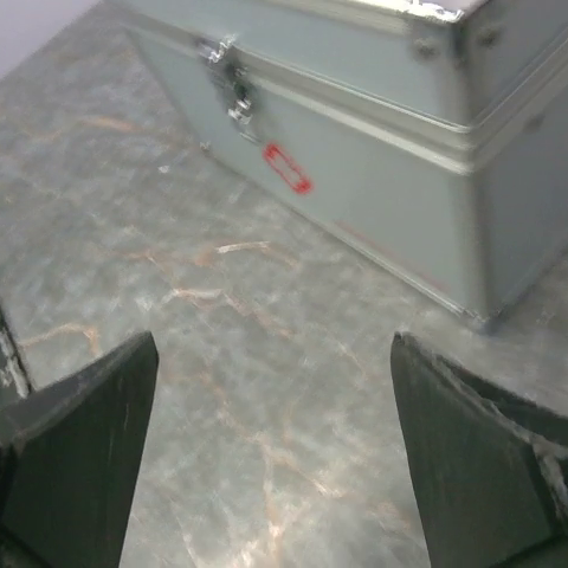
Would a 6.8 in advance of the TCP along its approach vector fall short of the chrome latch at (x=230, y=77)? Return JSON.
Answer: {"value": false}
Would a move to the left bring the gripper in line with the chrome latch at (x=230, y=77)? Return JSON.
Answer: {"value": true}
